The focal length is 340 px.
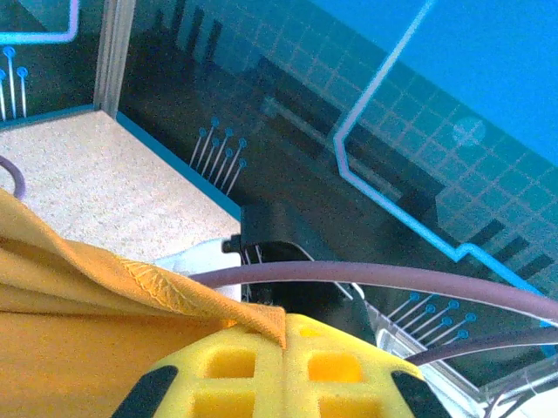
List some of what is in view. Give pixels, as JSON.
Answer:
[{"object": "purple cable", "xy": [366, 273]}]

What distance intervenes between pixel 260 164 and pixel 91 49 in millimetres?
418

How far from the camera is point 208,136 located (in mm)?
712

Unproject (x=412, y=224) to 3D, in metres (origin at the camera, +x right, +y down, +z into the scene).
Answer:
(0.232, 0.027, 0.587)

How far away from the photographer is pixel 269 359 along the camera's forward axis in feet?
0.218

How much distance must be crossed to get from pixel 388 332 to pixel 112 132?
706mm

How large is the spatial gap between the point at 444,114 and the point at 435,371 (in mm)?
489

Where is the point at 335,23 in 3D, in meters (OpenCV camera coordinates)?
(0.085, -0.280, 0.510)

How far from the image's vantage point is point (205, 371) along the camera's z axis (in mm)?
68

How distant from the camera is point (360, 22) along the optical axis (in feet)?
1.620

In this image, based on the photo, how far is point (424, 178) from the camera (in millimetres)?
546

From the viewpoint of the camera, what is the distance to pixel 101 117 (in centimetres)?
74.4

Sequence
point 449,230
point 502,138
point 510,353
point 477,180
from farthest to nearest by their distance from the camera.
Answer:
point 510,353 → point 449,230 → point 477,180 → point 502,138

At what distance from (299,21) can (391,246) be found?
415 millimetres

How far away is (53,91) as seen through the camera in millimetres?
675

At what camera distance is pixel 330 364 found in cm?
7.1

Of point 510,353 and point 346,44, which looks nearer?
point 346,44

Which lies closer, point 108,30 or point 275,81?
point 275,81
